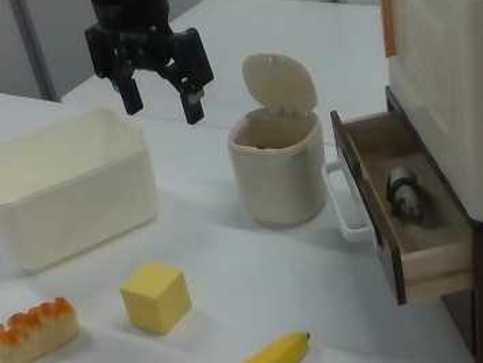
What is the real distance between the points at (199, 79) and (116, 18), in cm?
10.2
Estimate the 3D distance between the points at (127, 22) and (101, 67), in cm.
10.8
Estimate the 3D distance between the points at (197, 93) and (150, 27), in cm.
8.3
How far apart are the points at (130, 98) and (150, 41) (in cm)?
10.3
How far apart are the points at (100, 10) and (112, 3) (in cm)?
2.1
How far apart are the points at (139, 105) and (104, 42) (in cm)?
8.4
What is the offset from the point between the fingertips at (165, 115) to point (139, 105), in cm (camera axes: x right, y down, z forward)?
-3.4, -1.3, 2.6
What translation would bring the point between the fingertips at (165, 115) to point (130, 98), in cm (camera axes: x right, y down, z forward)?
-4.2, -2.0, 1.2
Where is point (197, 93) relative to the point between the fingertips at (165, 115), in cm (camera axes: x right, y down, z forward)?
4.1, -1.9, -4.6
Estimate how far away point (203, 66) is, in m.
0.857
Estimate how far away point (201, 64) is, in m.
0.858
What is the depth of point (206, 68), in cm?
85.8
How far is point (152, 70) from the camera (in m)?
0.880
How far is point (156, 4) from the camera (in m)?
0.834
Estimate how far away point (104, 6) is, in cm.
82.3
